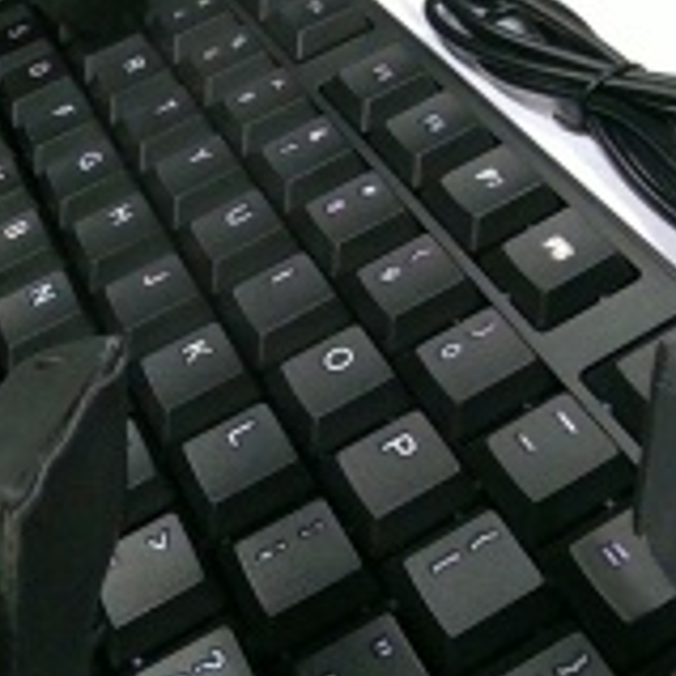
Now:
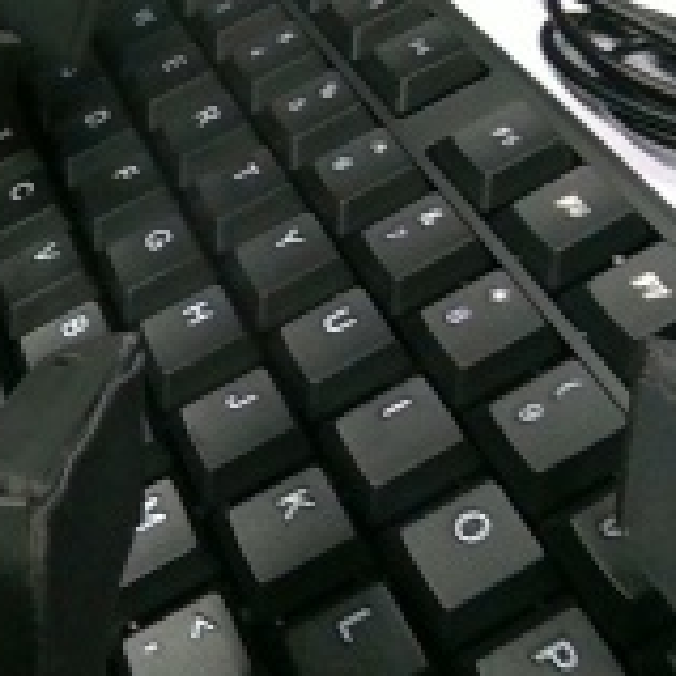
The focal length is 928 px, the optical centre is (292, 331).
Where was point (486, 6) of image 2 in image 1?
out of view
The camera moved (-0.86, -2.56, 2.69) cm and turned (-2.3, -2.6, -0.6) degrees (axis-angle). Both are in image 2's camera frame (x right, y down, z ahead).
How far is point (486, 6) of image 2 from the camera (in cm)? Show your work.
Same point in image 1: out of view, so can't triangulate
Depth by eye ≈ 20.8 cm
